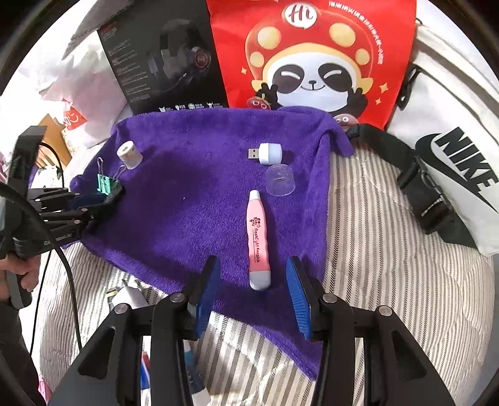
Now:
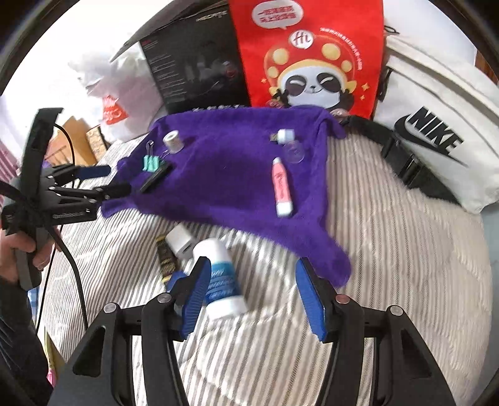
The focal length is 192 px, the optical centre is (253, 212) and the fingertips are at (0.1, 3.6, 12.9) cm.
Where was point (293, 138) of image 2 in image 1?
[280, 158]
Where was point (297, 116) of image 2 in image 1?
[289, 121]
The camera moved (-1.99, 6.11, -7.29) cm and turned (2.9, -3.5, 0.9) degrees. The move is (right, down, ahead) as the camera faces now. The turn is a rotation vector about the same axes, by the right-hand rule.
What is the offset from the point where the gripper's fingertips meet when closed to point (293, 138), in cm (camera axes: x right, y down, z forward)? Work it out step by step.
Match in image 1: (280, 158)
Lens distortion: too large to triangulate
Depth ≈ 26.1 cm
Right of the camera ≈ 5.8 cm
Down from the camera ≈ -10.7 cm
From the fingertips = (right, down, depth) - fingertips = (5.8, -10.7, 26.1) - (0.1, 3.6, 12.9) = (5.7, -14.3, 13.2) cm
Between the fingers? no
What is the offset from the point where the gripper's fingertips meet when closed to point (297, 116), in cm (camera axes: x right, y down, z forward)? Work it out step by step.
Match in image 1: (289, 121)
Lens distortion: too large to triangulate
Depth ≈ 27.5 cm
Right of the camera ≈ 7.1 cm
Down from the camera ≈ -15.4 cm
From the fingertips = (right, down, depth) - fingertips = (7.1, -15.4, 27.5) - (0.1, 3.6, 12.9) = (7.0, -19.0, 14.6) cm
Between the fingers? no
